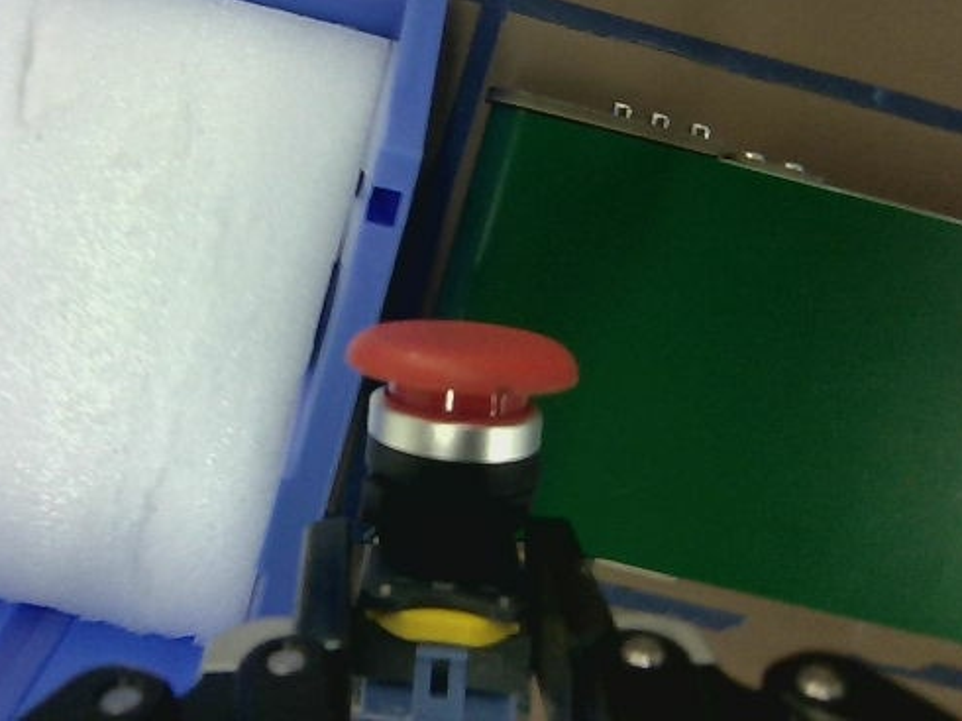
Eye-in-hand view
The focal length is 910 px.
<question>Pushing the red button at (470, 372) in a straight line until it touches the white foam: which way does the red button at (470, 372) travel in the camera's view, left or right?</question>
<answer>left</answer>
<question>To push the red button at (470, 372) closer to the white foam, which way in the camera image should the gripper shove it, right or left?</question>
<answer>left</answer>
<question>For a time-of-flight sensor at the lens, would the red button at (470, 372) or the white foam return its echo later? Answer the white foam or the red button at (470, 372).</question>
<answer>the white foam</answer>
<question>If you cropped rows off the top of the photo one at a time, which of the red button at (470, 372) or the white foam would disappear first?</question>
<answer>the white foam</answer>
<question>Suppose a lens blur is added that grows stronger with distance from the camera. Which of the white foam or the red button at (470, 372) would be less blurred?</question>
<answer>the red button</answer>
<question>Cropping away the lower part of the picture bit by bit, which of the red button at (470, 372) or the white foam is the last to remain?</question>
<answer>the white foam</answer>
